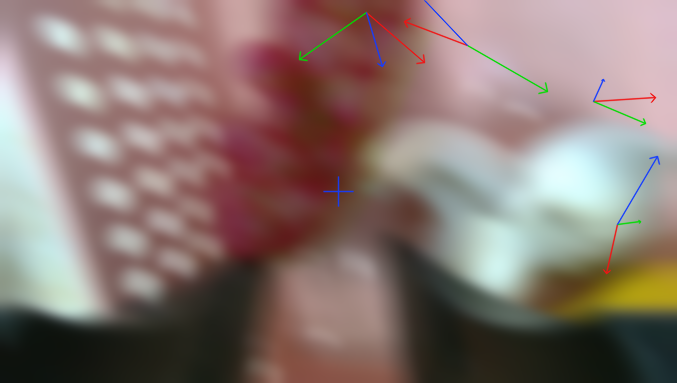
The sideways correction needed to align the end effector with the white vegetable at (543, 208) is 0.069 metres right.
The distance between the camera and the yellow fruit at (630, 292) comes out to 0.100 metres.
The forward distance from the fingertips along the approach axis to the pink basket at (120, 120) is 0.005 metres.
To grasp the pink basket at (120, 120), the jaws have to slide left.
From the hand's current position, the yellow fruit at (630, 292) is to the right.
